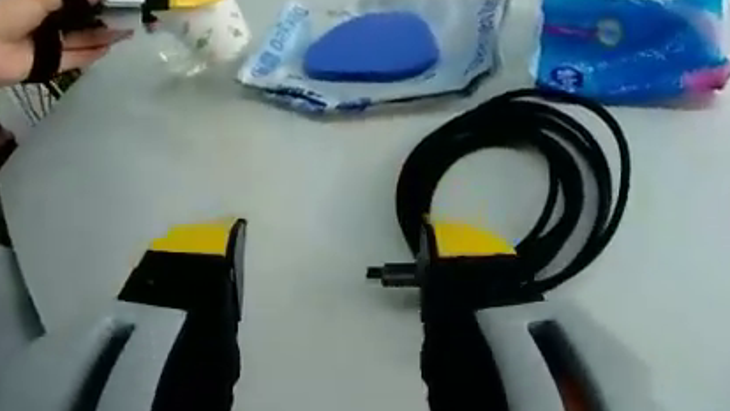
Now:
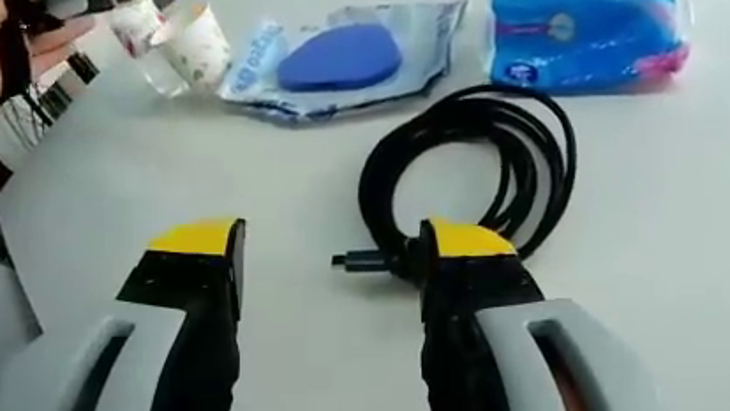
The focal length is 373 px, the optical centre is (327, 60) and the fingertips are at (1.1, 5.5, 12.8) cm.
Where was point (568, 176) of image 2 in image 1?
[621, 192]
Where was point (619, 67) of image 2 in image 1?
[666, 80]
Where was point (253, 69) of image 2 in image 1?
[276, 53]
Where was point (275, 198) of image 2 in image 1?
[299, 196]
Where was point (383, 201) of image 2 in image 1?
[421, 208]
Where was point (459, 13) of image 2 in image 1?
[503, 8]
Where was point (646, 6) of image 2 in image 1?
[693, 18]
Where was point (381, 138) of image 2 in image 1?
[422, 138]
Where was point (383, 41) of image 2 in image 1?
[419, 32]
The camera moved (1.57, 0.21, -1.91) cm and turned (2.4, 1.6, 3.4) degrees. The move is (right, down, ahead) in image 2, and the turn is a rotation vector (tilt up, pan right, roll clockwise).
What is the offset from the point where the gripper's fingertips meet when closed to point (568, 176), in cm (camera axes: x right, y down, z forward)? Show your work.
Same point in image 1: (621, 192)
Lens distortion: too large to triangulate
Estimated depth: about 12.4 cm
Right of the camera: about 9.9 cm
Down from the camera: about 4.8 cm
Offset = (right, down, depth) - fingertips = (9.9, 4.8, 12.4) - (1.1, 5.5, 12.8) = (8.8, -0.7, -0.4) cm
Between the fingers? no
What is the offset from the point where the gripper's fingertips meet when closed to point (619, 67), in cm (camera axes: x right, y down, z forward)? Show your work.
Same point in image 1: (666, 80)
Lens distortion: too large to triangulate
Estimated depth: about 16.6 cm
Right of the camera: about 16.8 cm
Down from the camera: about 0.5 cm
Offset = (right, down, depth) - fingertips = (16.8, 0.5, 16.6) - (1.1, 5.5, 12.8) = (15.7, -5.0, 3.8) cm
Between the fingers? no
